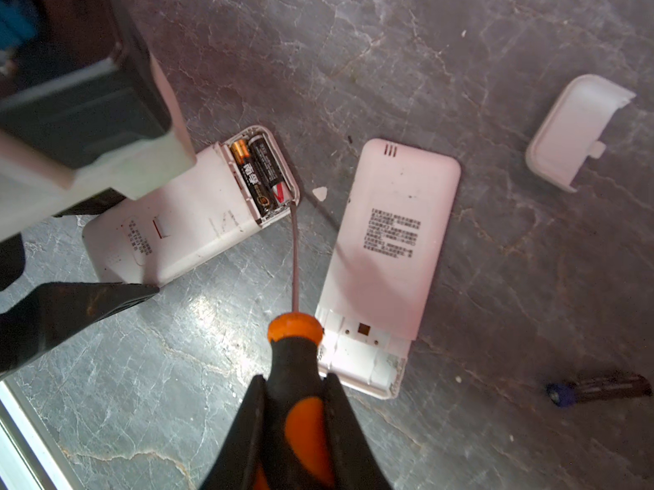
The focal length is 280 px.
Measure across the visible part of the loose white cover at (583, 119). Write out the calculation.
True span ≈ 5.9 cm
Opposite edges: (546, 180), (608, 79)
Apparent span = √((608 - 546)² + (180 - 79)²) = 119 px
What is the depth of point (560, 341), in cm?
15.3
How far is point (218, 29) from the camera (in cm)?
18.7
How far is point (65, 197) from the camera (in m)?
0.07
